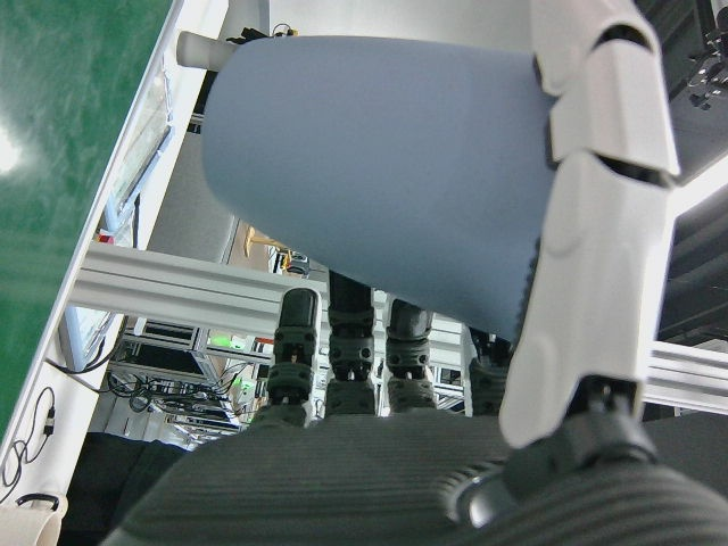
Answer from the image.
The cup at (x=375, y=171) and the point at (x=116, y=213): which is further from the camera?
the point at (x=116, y=213)

Work out how far the point at (x=270, y=510) is from the camera's viewpoint. In cm, please.
9.1 centimeters

How far back from the lens is the point at (x=610, y=365) in cm?
7.8 centimeters

Depth-wise, the point at (x=23, y=460) or the point at (x=91, y=50): which comes first?
the point at (x=91, y=50)

Work out how far the point at (x=524, y=98) is from the camera's viewpoint. In cm, please.
11.5 centimeters

depth from camera for the point at (x=631, y=336)
In cm, please.
7.9 centimeters

Estimate how far the point at (x=610, y=365) lies from the cup at (x=375, y=171) in the physical scene. In cm, please.
7.6 centimeters

How far from the point at (x=91, y=50) is the point at (x=116, y=213) in cm?
67.8 centimeters

